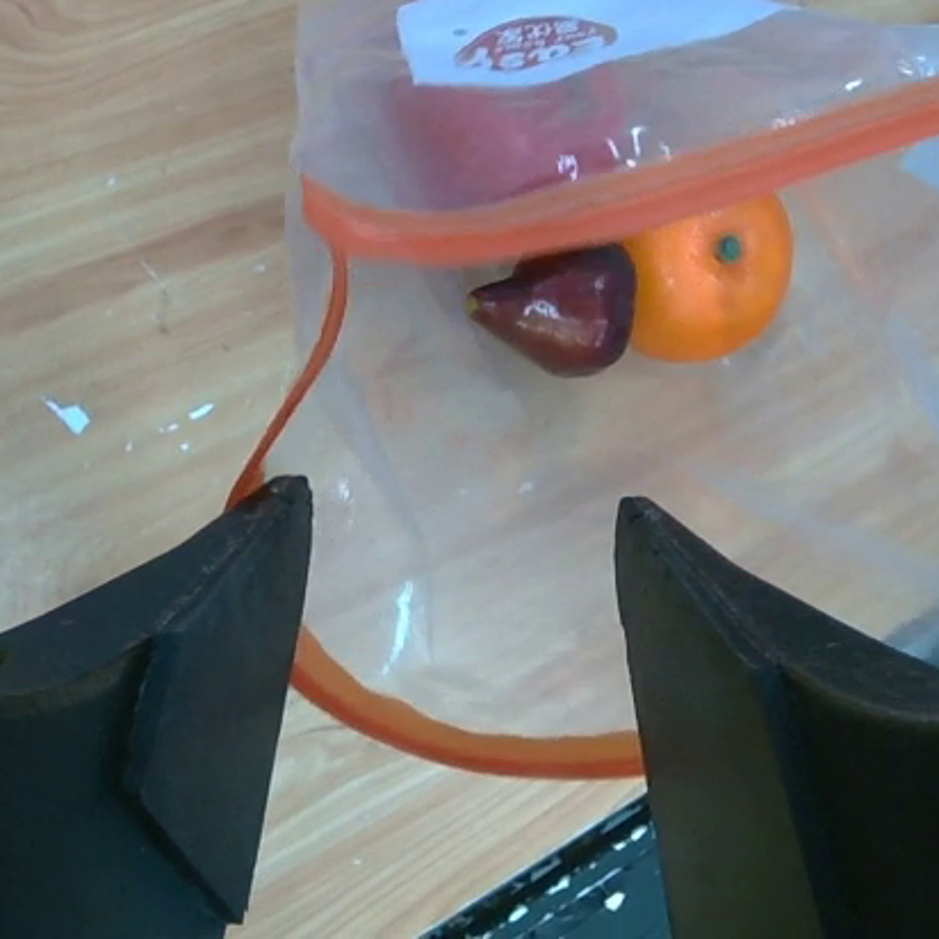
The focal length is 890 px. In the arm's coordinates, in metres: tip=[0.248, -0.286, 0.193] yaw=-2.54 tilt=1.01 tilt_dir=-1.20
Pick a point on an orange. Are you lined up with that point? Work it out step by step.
Orange: pixel (714, 272)
Where the gripper would land if lowered straight down: (294, 493)
Gap right in the picture ≈ 0.136 m
Gap up in the picture ≈ 0.081 m
Picture right, in the arm's axes = (cos(yaw), sin(yaw)) = (cos(-2.54), sin(-2.54)) = (-0.824, -0.566)
Picture up, in the arm's axes = (-sin(yaw), cos(yaw)) = (0.566, -0.824)
Move = gap right * picture right + gap up * picture up = 0.136 * (-0.824, -0.566) + 0.081 * (0.566, -0.824) = (-0.066, -0.144) m
New position = tip + move = (0.248, -0.286) + (-0.066, -0.144) = (0.182, -0.430) m
Length of the move = sqrt((-0.066)^2 + (-0.144)^2) = 0.158 m
Lined up (within 0.02 m)? 0.158 >= 0.02, so no
